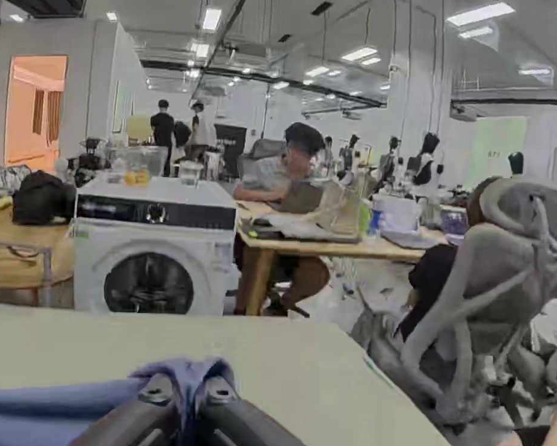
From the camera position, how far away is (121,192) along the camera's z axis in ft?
3.726

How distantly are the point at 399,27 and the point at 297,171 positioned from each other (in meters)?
5.716

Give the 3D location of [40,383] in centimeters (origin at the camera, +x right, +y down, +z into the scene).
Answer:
(-45.1, 32.8, 50.9)

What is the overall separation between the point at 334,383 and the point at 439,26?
7.114m

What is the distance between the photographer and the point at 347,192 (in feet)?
4.435

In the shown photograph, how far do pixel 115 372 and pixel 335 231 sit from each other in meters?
0.978

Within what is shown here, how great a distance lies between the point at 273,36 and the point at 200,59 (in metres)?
1.952

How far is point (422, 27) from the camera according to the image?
5661 millimetres

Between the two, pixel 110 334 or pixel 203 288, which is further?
pixel 203 288

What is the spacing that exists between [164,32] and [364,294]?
308.41 inches

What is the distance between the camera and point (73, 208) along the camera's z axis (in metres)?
1.034

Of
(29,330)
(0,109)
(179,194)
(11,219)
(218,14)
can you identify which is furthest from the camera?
(218,14)

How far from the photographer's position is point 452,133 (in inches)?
240.32

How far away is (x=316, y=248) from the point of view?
4.214 feet

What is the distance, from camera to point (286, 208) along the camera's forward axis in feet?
5.430

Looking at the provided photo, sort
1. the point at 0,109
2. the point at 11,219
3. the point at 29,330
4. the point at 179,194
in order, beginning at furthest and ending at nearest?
1. the point at 0,109
2. the point at 179,194
3. the point at 11,219
4. the point at 29,330

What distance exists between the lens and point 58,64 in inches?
187.14

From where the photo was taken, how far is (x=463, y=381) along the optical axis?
90.9 cm

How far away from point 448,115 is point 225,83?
490.2 cm

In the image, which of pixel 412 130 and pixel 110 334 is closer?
pixel 110 334

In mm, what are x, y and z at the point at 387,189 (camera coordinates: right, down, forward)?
(1717, -502, 5237)

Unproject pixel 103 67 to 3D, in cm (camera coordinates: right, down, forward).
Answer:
(-288.7, -276.5, 499.7)

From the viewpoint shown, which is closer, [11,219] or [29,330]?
[29,330]
